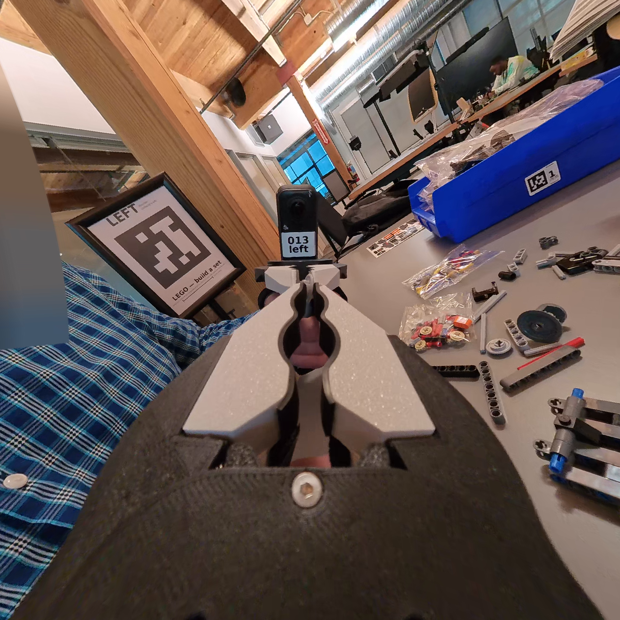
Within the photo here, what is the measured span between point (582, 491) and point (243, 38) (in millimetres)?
5567

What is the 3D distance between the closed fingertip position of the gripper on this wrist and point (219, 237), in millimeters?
648

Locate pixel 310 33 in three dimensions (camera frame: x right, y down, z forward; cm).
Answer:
(1.3, -436.0, 410.5)

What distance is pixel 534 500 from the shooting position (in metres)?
0.140

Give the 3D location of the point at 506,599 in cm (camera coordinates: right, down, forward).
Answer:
(2.9, 4.2, 3.8)

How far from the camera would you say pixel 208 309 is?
902 millimetres

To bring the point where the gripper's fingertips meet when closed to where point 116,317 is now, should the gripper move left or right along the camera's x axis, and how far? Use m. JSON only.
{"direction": "left", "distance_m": 0.241}

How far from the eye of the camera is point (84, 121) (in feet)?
7.291

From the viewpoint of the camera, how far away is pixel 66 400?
206 millimetres

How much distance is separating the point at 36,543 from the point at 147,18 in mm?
4360

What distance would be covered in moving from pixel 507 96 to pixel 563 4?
375.7 centimetres

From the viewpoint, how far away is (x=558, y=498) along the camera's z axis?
135 mm

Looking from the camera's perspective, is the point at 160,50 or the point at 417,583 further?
the point at 160,50

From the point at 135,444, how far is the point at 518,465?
0.201 meters

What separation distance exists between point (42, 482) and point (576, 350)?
375 mm

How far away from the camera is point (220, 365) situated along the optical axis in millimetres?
81

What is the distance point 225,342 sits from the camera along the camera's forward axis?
0.090m

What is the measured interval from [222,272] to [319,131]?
196.42 inches

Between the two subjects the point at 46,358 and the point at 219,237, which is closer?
the point at 46,358

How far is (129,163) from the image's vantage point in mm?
3090

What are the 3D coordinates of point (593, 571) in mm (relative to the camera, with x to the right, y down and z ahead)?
(122, 112, 112)

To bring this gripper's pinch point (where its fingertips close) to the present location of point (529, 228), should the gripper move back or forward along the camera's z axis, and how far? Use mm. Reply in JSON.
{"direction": "forward", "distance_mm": 205}

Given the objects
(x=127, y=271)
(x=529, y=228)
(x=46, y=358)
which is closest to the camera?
(x=46, y=358)

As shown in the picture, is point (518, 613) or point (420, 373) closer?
point (518, 613)

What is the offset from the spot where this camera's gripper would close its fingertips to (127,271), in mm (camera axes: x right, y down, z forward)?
(-421, -73, 447)

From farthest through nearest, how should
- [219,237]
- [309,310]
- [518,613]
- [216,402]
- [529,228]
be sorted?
1. [219,237]
2. [529,228]
3. [309,310]
4. [216,402]
5. [518,613]

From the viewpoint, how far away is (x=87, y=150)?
2638mm
